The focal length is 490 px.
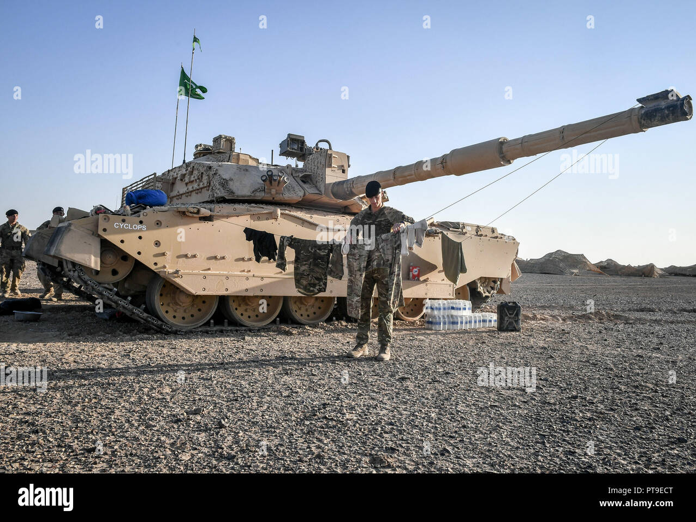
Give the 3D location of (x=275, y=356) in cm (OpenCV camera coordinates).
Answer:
(-90, 119, 616)

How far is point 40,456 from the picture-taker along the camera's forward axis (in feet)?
9.21

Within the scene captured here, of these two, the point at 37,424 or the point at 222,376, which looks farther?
the point at 222,376

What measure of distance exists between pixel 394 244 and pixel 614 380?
9.37ft

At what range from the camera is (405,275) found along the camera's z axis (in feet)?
34.5

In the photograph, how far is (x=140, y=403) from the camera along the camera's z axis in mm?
3933

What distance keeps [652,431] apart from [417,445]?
176cm

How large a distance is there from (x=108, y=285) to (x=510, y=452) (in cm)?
678

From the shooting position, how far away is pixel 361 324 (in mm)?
6446

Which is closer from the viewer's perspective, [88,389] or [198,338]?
[88,389]

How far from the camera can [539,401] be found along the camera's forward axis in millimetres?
4274

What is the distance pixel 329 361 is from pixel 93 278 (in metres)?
4.10

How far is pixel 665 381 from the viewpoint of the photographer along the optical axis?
16.9ft

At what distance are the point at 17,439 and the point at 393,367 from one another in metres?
3.67

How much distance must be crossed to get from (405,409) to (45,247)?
6349 millimetres

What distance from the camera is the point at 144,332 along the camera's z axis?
8015mm

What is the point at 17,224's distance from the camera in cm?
1203

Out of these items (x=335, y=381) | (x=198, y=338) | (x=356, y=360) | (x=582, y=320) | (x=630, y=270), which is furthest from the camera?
(x=630, y=270)

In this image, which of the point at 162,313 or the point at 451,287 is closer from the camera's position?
the point at 162,313

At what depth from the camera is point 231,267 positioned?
8.44m

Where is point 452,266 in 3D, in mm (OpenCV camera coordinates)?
(2320, 115, 10918)

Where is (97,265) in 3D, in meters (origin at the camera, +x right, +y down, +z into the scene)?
(-3.75, 0.06, 7.34)

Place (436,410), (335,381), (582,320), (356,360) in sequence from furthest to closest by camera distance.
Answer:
(582,320) > (356,360) > (335,381) > (436,410)
